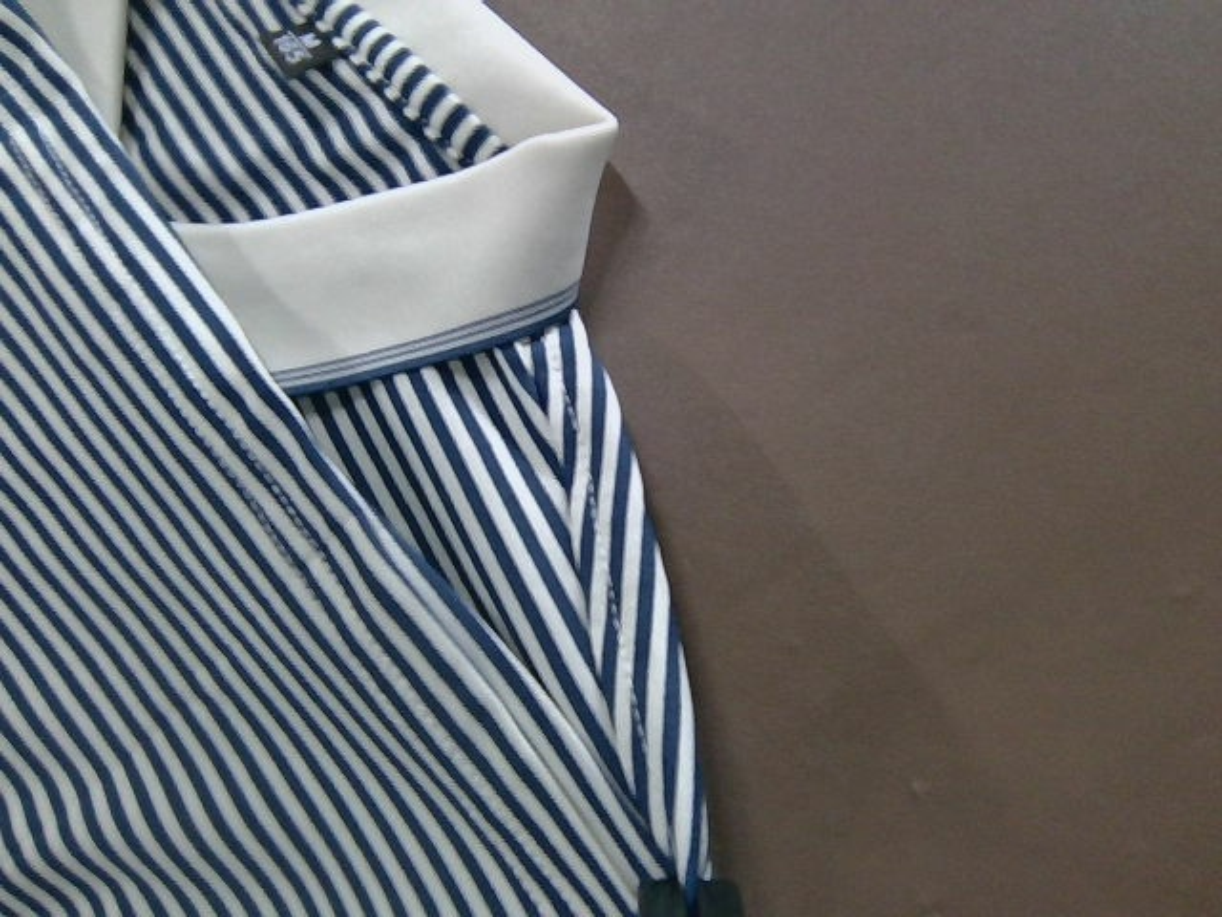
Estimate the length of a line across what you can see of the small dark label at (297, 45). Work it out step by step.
Physical span ≈ 1.3 cm
Endpoints: (273, 58), (321, 34)
Apparent span = √((321 − 273)² + (58 − 34)²) = 54 px
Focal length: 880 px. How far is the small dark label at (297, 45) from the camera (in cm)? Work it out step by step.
Distance = focal length × physical span ÷ apparent span = 880 × 1.3 ÷ 54 = 21.2 cm
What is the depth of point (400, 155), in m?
0.203
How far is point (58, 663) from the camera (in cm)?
19.5
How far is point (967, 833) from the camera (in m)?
0.179
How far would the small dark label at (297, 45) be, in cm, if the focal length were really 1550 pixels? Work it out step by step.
Distance = focal length × physical span ÷ apparent span = 1550 × 1.3 ÷ 54 = 37.3 cm
